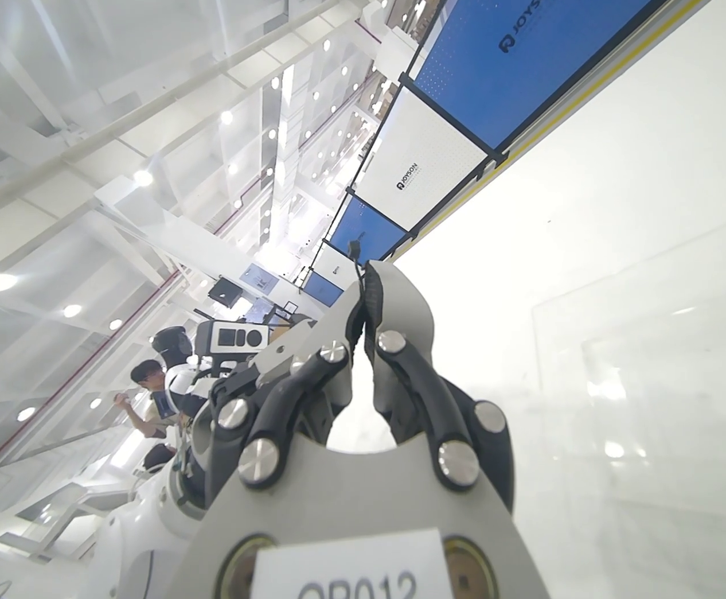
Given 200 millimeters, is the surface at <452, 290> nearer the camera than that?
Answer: no
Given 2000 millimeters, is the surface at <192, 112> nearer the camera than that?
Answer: no
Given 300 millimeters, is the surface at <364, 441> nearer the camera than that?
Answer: no
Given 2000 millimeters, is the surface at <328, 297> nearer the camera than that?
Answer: no
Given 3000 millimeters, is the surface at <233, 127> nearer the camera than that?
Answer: no
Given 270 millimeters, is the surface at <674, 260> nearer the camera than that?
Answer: yes
